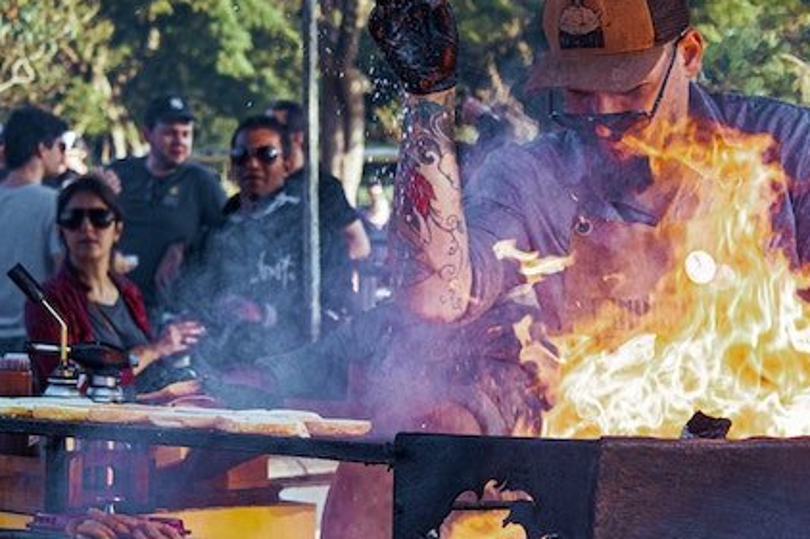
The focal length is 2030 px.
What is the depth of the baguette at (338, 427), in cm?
414.1
